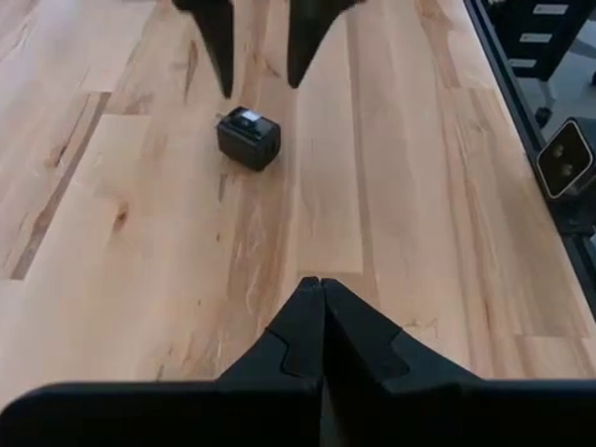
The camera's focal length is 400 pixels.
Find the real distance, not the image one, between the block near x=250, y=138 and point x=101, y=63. About 21.2cm
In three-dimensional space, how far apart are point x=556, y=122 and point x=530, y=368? About 149.2cm
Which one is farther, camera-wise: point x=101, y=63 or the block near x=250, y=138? Point x=101, y=63
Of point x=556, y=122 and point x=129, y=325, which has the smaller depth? Point x=129, y=325
